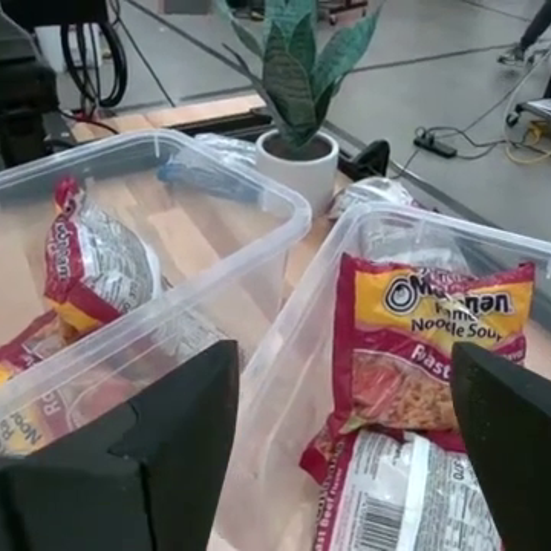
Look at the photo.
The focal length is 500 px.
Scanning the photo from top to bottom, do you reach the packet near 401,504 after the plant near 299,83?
yes
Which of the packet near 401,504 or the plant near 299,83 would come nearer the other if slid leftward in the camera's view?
the packet
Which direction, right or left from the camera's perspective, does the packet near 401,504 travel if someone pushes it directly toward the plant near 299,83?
left
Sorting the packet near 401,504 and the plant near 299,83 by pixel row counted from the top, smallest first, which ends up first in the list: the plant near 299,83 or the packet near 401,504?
the plant
